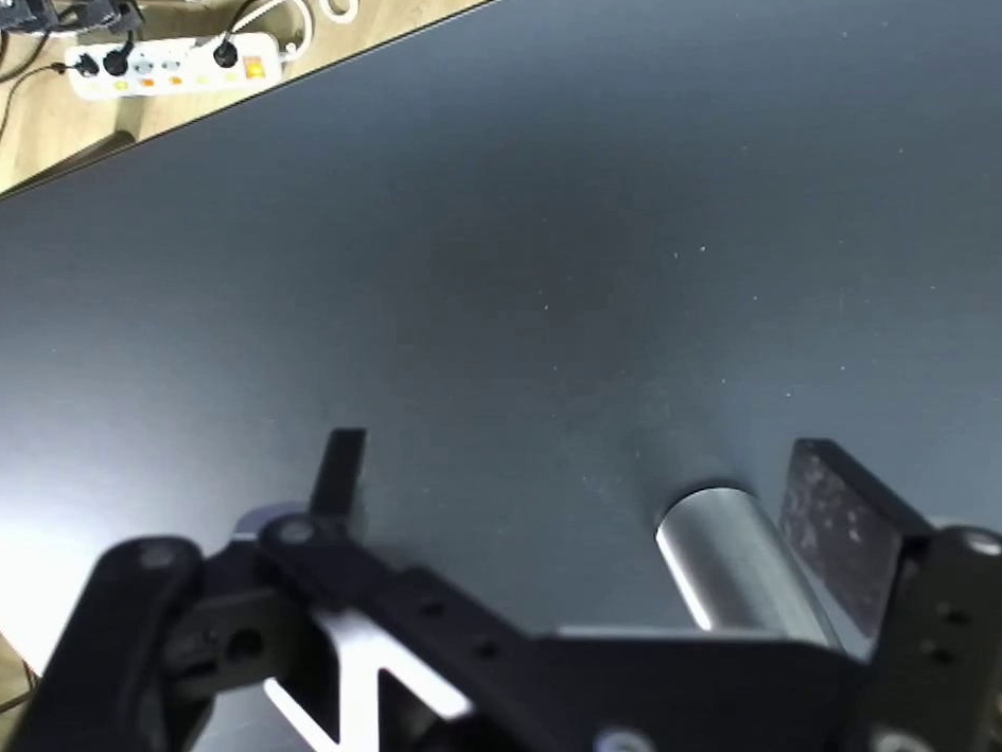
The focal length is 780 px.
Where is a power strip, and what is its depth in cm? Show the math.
Pixel: (173, 69)
Edges: (68, 73), (279, 59)
Span in pixels = √((279 − 68)² + (73 − 59)²) = 211 px
True span ≈ 30.7 cm
Depth = focal length × true span / span in pixels = 780 × 30.7 / 211 = 113.5 cm
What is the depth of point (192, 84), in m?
1.155
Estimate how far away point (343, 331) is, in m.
0.597
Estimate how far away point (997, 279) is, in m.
0.591
